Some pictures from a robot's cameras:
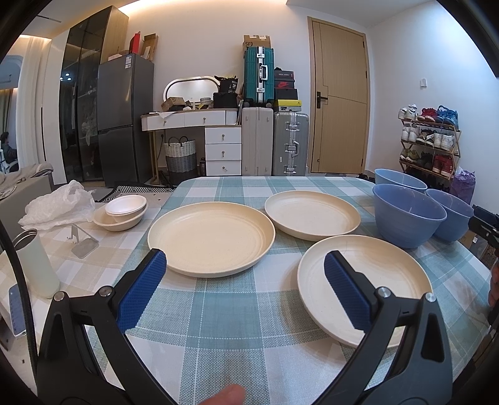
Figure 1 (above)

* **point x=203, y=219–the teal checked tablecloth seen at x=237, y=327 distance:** 28.1 centimeters
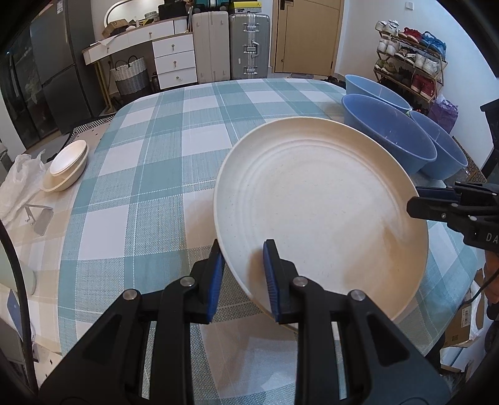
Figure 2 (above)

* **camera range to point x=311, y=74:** 226.4 centimeters
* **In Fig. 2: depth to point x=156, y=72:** 164.6 centimeters
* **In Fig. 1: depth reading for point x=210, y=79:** 201.3 centimeters
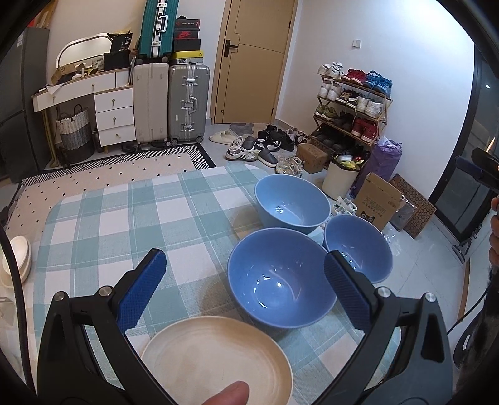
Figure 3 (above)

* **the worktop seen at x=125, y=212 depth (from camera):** 47.0 centimeters
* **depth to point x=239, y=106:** 259.4 centimeters
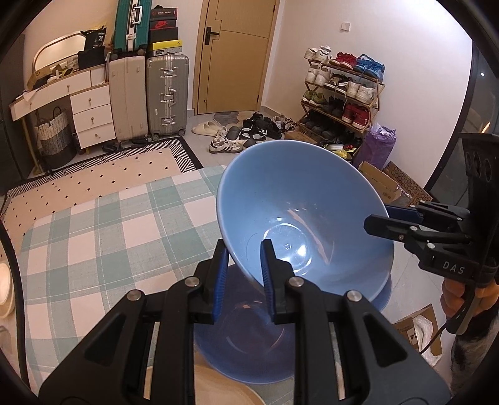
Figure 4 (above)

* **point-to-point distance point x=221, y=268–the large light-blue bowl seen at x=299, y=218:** 15.2 centimeters
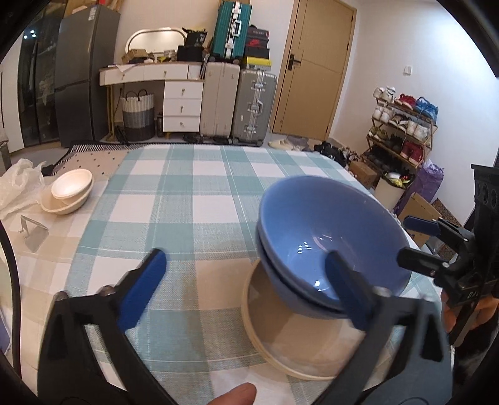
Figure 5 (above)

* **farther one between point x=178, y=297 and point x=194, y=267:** point x=194, y=267
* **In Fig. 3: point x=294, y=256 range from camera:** 38.1 centimeters
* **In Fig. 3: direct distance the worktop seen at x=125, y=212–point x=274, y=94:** 286.2 centimeters
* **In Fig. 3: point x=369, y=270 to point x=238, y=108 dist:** 268.8 centimeters
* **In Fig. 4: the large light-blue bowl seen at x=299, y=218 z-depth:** 22.3 centimeters
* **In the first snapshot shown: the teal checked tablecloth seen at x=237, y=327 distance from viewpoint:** 19.6 centimeters
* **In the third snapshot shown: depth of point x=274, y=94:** 267.8 centimeters
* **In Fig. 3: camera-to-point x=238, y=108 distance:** 260.1 centimeters
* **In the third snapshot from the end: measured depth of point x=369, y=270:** 38.6 centimeters
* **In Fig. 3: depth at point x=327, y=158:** 194.0 centimeters
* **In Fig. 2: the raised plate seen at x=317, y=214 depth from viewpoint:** 18.4 centimeters
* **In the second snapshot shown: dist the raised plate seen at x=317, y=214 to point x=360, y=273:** 7.5 centimeters
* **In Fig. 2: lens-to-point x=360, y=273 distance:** 14.7 centimeters
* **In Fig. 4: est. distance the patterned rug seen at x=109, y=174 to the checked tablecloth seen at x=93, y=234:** 127.2 centimeters
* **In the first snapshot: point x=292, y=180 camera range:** 74.9 centimeters
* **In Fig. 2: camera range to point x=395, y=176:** 18.1 centimeters
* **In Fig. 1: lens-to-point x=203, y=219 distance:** 44.0 centimeters
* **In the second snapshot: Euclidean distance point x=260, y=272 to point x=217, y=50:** 216.8 centimeters
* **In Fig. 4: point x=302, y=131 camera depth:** 208.8 centimeters
